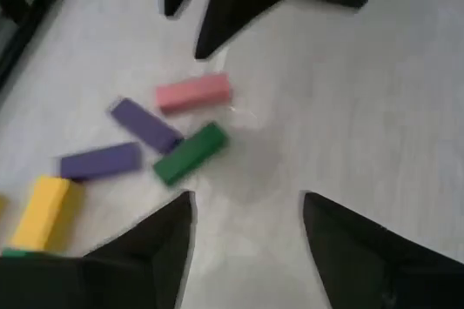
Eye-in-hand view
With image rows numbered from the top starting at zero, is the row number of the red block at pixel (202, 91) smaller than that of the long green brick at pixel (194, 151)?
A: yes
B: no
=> A
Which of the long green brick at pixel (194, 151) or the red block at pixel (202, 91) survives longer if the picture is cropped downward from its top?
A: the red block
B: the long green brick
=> B
